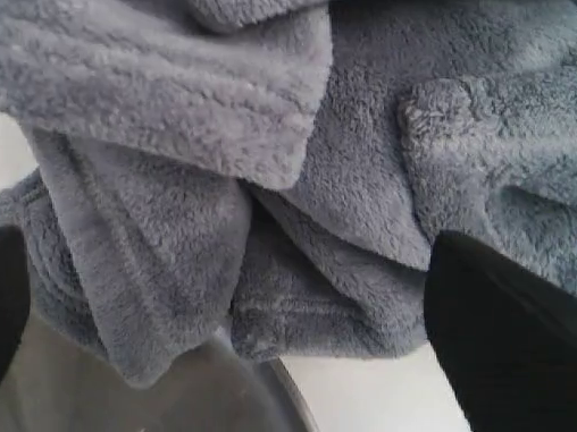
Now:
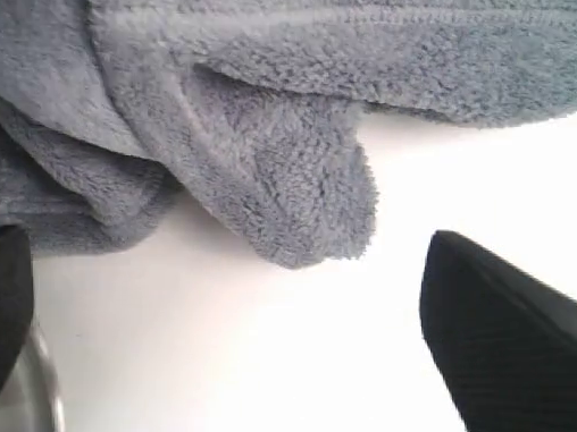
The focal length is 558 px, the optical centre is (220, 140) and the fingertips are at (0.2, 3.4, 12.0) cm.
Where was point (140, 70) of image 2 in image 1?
[456, 194]
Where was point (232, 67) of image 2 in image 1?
[550, 189]
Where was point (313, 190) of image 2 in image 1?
out of view
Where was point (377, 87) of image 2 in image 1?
out of view
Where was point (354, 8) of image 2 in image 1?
out of view
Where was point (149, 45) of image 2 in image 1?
[467, 171]
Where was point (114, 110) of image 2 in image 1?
[418, 229]
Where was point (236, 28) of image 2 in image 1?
[558, 151]
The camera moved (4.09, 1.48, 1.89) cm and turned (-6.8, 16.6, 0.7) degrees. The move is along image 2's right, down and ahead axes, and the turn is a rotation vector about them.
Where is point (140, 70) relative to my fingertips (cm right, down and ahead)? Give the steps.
Same point in image 1: (456, 194)
Lens distortion: small
Corrected for the turn = (456, 194) rotated by (6.8, -16.6, -0.7) degrees = (281, 124)
Disparity in x = 281 - 140 = 141 px
Pixels from centre = 281 - 220 = 61 px
Depth = (focal length * move right - pixels from centre * move ahead) / disparity = (558 * 4.09 - 61 * 1.89) / 141 = (2282.22 - 115.29) / 141 = 2166.93 / 141 = 15.4 cm
Right of the camera = (x - centre x) * depth / focal length = (140 - 220) * 15.4 / 558 = -2.2 cm
Down from the camera = (y - centre y) * depth / focal length = (70 - 140) * 15.4 / 558 = -1.9 cm
From the fingertips = (right, down, depth) - fingertips = (-2.2, -1.9, 15.4) - (0.2, 3.4, 12.0) = (-2.4, -5.3, 3.4) cm
Is that point where the fingertips would close? no
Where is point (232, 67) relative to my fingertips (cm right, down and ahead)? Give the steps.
Same point in image 1: (550, 189)
Lens distortion: small
Corrected for the turn = (550, 189) rotated by (6.8, -16.6, -0.7) degrees = (359, 118)
Disparity in x = 359 - 232 = 127 px
Pixels from centre = 359 - 220 = 139 px
Depth = (focal length * move right - pixels from centre * move ahead) / disparity = (558 * 4.09 - 139 * 1.89) / 127 = (2282.22 - 262.71) / 127 = 2019.51 / 127 = 15.9 cm
Right of the camera = (x - centre x) * depth / focal length = (232 - 220) * 15.9 / 558 = 0.3 cm
Down from the camera = (y - centre y) * depth / focal length = (67 - 140) * 15.9 / 558 = -2.1 cm
From the fingertips = (right, down, depth) - fingertips = (0.3, -2.1, 15.9) - (0.2, 3.4, 12.0) = (0.1, -5.5, 3.9) cm
Is that point where the fingertips would close? no
